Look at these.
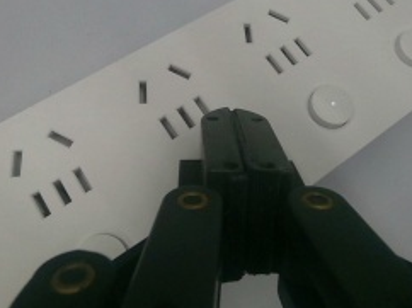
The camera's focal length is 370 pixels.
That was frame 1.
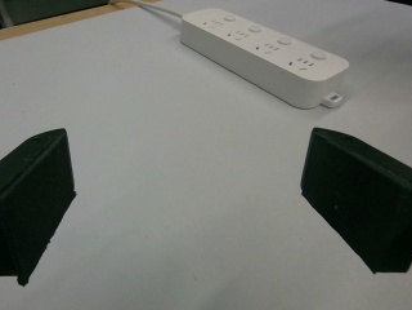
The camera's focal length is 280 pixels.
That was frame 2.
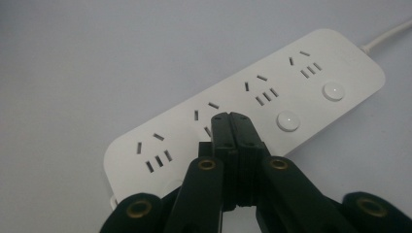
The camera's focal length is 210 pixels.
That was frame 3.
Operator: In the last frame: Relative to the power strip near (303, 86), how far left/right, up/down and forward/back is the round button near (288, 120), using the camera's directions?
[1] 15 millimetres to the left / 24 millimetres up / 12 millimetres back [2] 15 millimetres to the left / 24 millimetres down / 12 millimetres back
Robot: [2] 15 millimetres to the left / 24 millimetres down / 12 millimetres back
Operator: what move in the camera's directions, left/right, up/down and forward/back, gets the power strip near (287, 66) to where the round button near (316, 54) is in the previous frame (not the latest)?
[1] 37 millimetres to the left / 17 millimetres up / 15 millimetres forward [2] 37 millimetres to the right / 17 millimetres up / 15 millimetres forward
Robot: [2] 37 millimetres to the right / 17 millimetres up / 15 millimetres forward
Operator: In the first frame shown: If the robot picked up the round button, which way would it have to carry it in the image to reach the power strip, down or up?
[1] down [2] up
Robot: [2] up
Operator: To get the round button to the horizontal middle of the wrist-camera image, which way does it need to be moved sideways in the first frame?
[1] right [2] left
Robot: [2] left
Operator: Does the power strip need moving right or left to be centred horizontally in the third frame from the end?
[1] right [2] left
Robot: [2] left
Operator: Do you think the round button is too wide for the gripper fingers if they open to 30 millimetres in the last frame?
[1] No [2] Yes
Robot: [1] No
